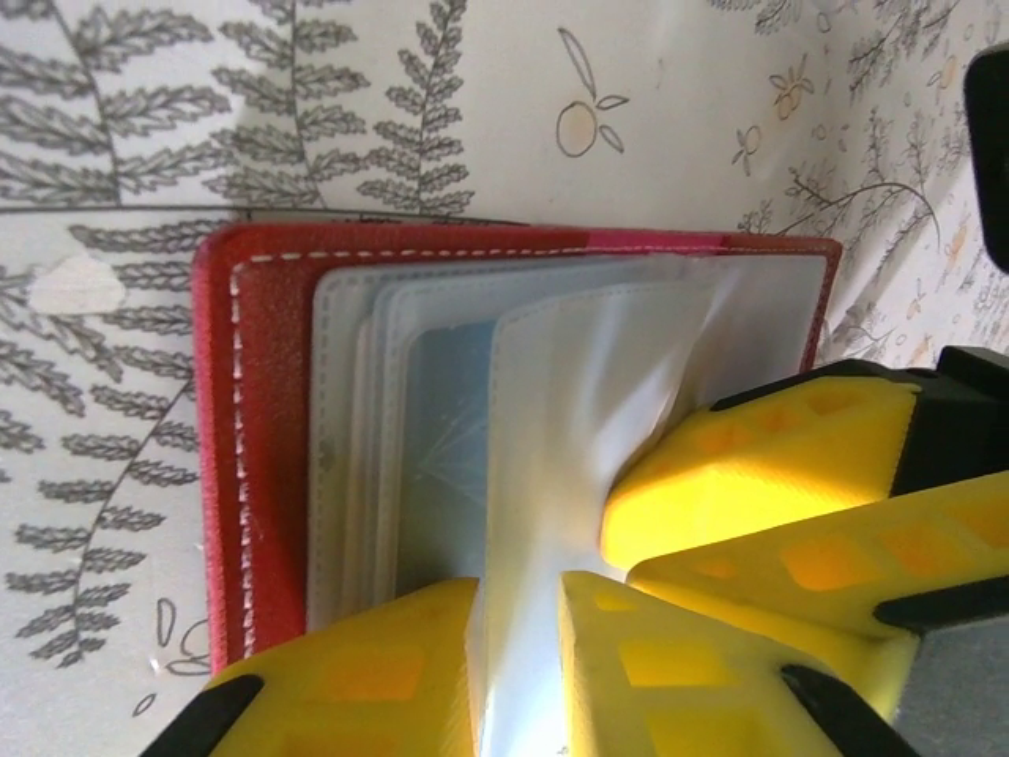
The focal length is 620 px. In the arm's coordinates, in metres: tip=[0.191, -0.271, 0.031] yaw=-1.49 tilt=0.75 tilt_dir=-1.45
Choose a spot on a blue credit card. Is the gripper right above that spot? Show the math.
Blue credit card: at (450, 417)
Where the gripper would land: (481, 573)
Error right in the picture ≈ -0.005 m
Error up in the picture ≈ 0.030 m
Picture right, in the arm's axes = (cos(yaw), sin(yaw)) = (cos(-1.49), sin(-1.49)) = (0.081, -0.997)
Picture up, in the arm's axes = (-sin(yaw), cos(yaw)) = (0.997, 0.081)
Move = error right × picture right + error up × picture up = -0.005 × (0.081, -0.997) + 0.030 × (0.997, 0.081) = (0.030, 0.007) m
Goal = tip + move = (0.191, -0.271) + (0.030, 0.007) = (0.221, -0.264) m
Length of the move = √(0.030² + 0.007²) = 0.031 m
Lined up (within 0.02 m)? 0.031 ≥ 0.02, so no
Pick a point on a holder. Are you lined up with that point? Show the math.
Holder: at (260, 410)
Where the gripper would land: (481, 573)
Error right in the picture ≈ -0.029 m
Error up in the picture ≈ 0.039 m
Picture right, in the arm's axes = (cos(yaw), sin(yaw)) = (cos(-1.49), sin(-1.49)) = (0.081, -0.997)
Picture up, in the arm's axes = (-sin(yaw), cos(yaw)) = (0.997, 0.081)
Move = error right × picture right + error up × picture up = -0.029 × (0.081, -0.997) + 0.039 × (0.997, 0.081) = (0.037, 0.032) m
Goal = tip + move = (0.191, -0.271) + (0.037, 0.032) = (0.228, -0.239) m
Length of the move = √(0.037² + 0.032²) = 0.049 m
Lined up (within 0.02 m)? 0.049 ≥ 0.02, so no
